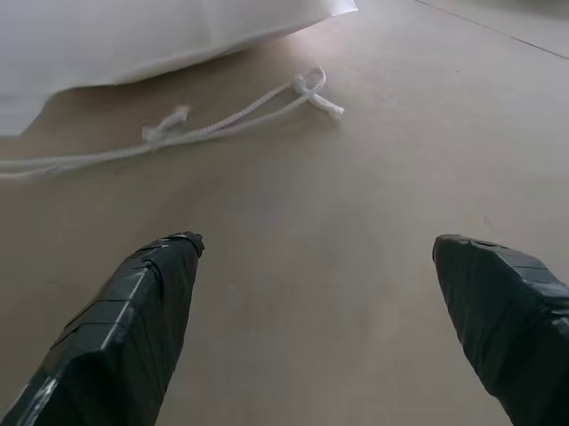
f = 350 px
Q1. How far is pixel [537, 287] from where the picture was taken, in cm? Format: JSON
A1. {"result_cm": 6.4}

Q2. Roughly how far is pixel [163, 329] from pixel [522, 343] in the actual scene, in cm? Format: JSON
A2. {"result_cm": 6.7}

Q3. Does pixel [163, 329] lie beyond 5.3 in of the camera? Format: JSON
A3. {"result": false}

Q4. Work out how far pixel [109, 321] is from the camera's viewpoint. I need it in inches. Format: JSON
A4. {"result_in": 2.2}

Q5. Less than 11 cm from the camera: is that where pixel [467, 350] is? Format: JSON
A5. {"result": true}

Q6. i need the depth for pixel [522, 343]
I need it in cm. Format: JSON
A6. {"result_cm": 6.3}

